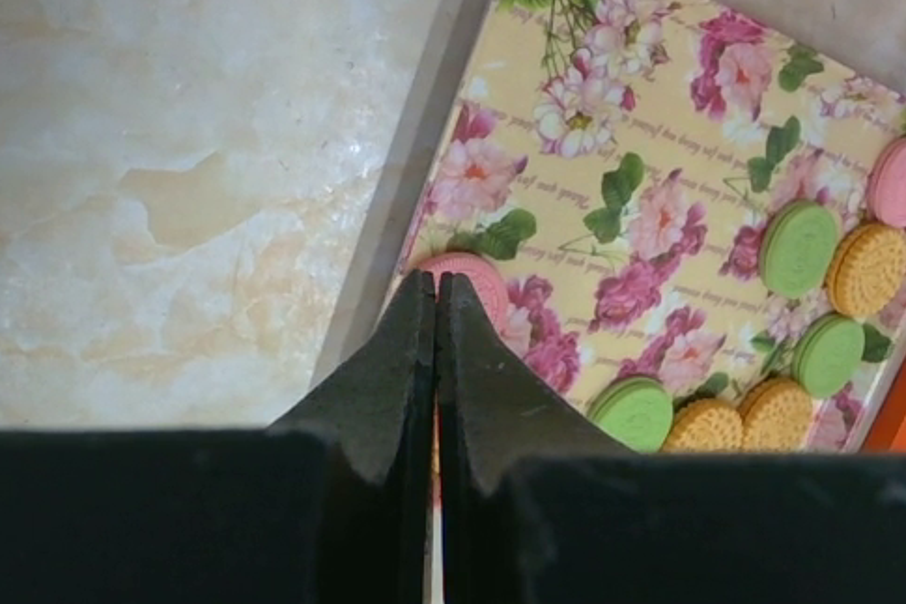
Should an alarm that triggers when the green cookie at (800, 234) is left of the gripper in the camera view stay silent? Yes.
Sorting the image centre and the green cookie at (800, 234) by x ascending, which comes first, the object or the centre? The centre.
